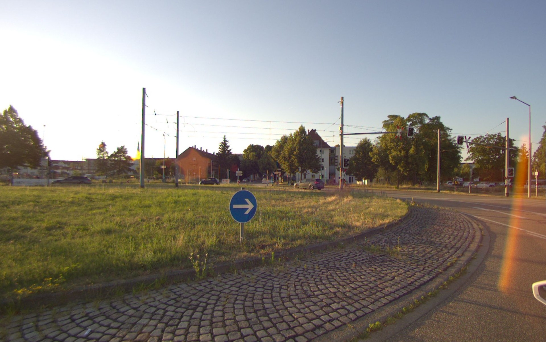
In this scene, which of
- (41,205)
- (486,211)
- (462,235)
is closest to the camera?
(462,235)

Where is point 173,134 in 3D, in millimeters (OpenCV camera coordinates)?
(-11796, -4317, 32401)

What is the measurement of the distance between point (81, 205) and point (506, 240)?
472 inches

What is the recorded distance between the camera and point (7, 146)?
172 feet

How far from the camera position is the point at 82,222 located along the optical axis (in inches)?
249

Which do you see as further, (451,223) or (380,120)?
(380,120)

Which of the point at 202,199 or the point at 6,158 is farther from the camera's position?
the point at 6,158

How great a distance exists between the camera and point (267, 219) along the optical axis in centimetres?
735

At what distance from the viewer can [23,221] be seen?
6377 mm

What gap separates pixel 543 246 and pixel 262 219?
6.42m

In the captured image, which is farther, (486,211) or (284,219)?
(486,211)

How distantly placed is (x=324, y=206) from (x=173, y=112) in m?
26.4

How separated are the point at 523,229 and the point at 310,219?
6582mm

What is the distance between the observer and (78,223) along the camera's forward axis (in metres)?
6.15

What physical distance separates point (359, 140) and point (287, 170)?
1700cm

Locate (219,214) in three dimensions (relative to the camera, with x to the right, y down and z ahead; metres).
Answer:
(-1.48, 1.06, 7.46)

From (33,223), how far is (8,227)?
46 cm

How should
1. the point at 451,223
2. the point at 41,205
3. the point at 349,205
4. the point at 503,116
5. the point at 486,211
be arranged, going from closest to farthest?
the point at 451,223 → the point at 41,205 → the point at 349,205 → the point at 486,211 → the point at 503,116

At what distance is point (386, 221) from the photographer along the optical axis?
7.91 m

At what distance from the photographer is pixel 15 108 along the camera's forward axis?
186 ft

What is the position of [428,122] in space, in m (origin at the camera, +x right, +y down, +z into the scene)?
(27.91, -8.76, 51.03)

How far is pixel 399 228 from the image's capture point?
24.7 ft

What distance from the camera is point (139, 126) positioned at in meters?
24.1
